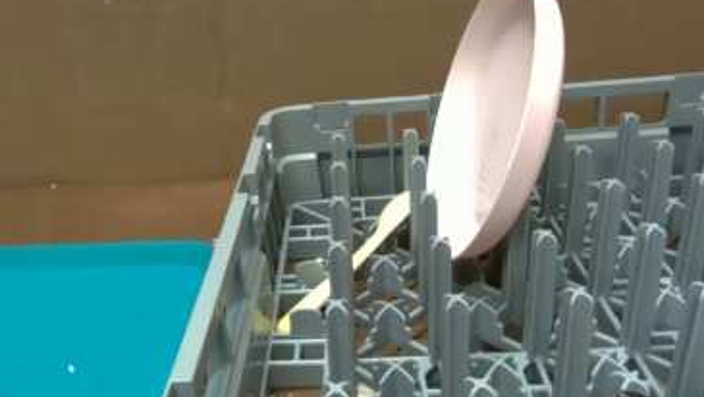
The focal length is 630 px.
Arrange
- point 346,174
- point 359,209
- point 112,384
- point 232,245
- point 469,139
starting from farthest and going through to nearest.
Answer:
point 359,209 > point 469,139 > point 346,174 > point 112,384 > point 232,245

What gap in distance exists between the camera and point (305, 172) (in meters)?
0.523

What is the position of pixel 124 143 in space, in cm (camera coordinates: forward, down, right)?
(63.4, -5.7, -23.7)

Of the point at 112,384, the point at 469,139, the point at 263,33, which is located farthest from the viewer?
the point at 263,33

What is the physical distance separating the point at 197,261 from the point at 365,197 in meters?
0.151

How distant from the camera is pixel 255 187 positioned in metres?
0.395

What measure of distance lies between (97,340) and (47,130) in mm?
317

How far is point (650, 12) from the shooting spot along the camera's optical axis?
0.567 metres

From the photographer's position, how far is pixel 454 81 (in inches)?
18.85

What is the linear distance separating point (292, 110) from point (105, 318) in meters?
0.215

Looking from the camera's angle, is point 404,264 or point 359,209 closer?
point 404,264

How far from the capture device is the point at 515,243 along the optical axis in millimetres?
383

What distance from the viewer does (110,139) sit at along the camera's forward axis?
24.88 inches

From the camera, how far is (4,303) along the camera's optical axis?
45.2 cm

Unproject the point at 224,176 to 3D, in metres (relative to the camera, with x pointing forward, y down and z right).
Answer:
(0.645, -0.023, -0.134)

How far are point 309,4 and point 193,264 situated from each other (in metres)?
0.257

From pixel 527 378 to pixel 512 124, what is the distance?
0.509 ft

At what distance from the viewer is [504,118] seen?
42.3cm

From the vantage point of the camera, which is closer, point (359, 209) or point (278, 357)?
point (278, 357)

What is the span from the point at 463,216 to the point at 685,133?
8.41 inches

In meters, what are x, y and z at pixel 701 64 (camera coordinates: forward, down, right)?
(0.588, -0.121, 0.313)

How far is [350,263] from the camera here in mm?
327

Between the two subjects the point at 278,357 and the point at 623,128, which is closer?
the point at 278,357
